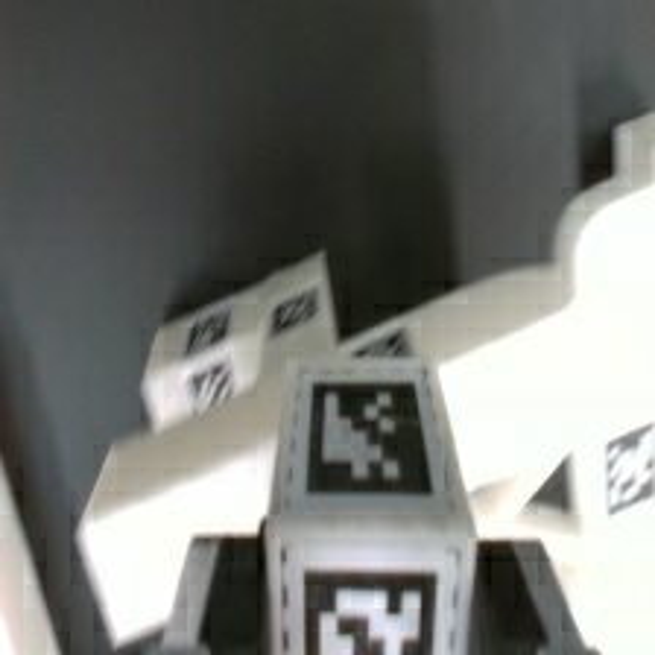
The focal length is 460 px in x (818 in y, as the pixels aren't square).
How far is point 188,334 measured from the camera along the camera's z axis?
0.24 metres

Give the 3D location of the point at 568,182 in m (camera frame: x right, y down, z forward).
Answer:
(0.124, -0.041, 0.244)

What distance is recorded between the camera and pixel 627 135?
0.775 ft

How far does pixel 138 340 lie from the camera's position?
0.824ft

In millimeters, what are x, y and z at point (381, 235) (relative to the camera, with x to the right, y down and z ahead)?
(26, -26, 245)

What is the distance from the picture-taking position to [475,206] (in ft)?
0.80

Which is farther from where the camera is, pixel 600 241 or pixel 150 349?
pixel 150 349

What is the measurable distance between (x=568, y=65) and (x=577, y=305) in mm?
107

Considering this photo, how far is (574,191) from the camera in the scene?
245 mm

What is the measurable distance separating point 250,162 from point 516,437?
0.477 ft

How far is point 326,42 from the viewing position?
223 millimetres

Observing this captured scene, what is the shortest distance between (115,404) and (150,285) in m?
0.05

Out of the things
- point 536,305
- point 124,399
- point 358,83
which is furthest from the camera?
point 124,399

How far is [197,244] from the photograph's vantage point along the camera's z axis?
0.24 metres

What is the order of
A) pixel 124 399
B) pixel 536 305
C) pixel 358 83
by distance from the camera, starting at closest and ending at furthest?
pixel 536 305
pixel 358 83
pixel 124 399

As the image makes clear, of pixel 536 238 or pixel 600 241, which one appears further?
pixel 536 238

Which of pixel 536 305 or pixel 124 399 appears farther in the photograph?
pixel 124 399

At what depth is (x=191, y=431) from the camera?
0.17 meters

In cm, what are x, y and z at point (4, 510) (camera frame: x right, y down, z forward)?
(-18.7, 6.0, 26.3)

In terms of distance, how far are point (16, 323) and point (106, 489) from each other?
120mm

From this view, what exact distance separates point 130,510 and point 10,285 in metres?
0.14

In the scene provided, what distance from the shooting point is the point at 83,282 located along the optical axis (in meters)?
0.24

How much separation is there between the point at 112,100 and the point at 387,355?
154mm
